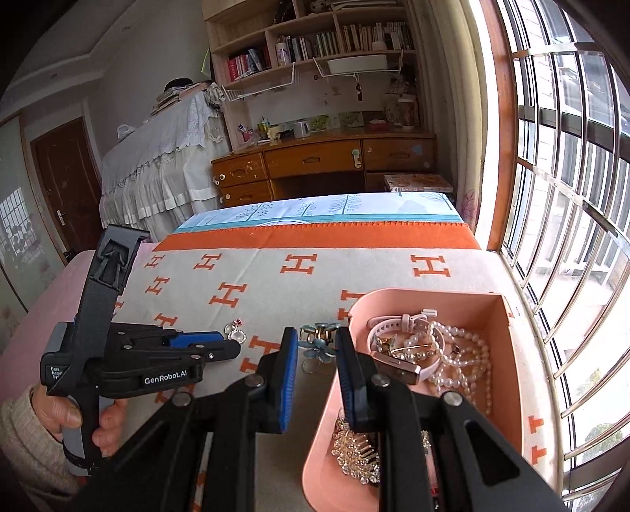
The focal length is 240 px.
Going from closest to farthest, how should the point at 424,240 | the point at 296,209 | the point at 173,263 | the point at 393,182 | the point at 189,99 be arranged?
the point at 424,240
the point at 173,263
the point at 296,209
the point at 393,182
the point at 189,99

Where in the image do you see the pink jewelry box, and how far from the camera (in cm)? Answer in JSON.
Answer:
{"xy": [453, 296], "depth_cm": 17.7}

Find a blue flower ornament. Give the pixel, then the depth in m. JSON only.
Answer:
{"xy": [318, 342], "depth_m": 0.123}

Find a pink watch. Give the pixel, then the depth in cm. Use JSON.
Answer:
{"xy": [398, 364], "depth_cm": 16.0}

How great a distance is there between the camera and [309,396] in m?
0.18

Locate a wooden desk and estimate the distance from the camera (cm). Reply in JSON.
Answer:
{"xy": [315, 162], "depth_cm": 107.2}

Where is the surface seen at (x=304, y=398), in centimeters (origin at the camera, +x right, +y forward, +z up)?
(-0.9, 17.8, -10.4)

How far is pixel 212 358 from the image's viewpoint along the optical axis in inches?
7.30

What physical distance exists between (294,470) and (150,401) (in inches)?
6.66

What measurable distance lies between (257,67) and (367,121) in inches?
31.80

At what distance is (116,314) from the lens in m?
0.32

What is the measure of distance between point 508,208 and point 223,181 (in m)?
1.41

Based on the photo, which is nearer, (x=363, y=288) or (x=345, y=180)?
(x=363, y=288)

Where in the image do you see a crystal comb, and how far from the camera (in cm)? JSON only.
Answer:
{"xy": [356, 453], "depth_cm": 12.3}

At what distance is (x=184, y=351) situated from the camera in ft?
0.50

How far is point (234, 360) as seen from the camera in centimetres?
21.8

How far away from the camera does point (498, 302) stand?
0.520ft

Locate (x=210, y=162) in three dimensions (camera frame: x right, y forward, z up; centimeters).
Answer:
(-65.0, 128.1, 67.6)

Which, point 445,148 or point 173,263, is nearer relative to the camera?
point 173,263

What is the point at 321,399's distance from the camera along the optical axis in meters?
0.17

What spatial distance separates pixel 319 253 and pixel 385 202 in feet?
0.67

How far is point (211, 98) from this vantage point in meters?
1.09
